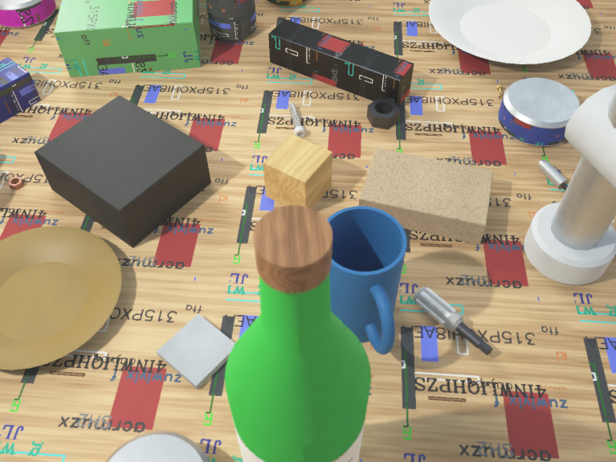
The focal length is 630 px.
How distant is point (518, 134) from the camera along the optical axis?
2.275 feet

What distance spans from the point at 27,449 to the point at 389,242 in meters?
0.329

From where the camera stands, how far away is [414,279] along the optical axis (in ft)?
1.926

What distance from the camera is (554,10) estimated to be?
0.847 metres

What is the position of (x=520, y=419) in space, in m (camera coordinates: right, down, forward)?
(0.169, 0.151, 0.502)

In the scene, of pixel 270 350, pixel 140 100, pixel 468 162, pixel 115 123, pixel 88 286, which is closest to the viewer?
pixel 270 350

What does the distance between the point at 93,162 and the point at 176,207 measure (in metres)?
0.090

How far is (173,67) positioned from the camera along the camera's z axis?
785 millimetres

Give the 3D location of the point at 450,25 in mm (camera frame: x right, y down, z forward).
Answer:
(190, -273, 830)

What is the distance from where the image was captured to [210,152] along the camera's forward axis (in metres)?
0.695

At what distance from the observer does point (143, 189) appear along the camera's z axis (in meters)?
0.584

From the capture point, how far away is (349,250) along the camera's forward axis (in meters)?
0.547

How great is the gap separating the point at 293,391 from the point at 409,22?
0.683 meters

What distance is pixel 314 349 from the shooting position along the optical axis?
0.278m

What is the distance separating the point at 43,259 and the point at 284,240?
0.437 meters

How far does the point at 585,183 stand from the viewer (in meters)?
0.512

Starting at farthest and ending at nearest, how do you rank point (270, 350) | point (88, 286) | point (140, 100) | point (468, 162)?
point (140, 100), point (468, 162), point (88, 286), point (270, 350)

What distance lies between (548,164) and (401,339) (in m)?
0.265

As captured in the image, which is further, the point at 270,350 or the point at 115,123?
the point at 115,123

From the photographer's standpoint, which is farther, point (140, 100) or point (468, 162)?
point (140, 100)

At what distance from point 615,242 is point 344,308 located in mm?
263

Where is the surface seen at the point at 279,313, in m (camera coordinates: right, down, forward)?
(-0.011, 0.034, 0.254)
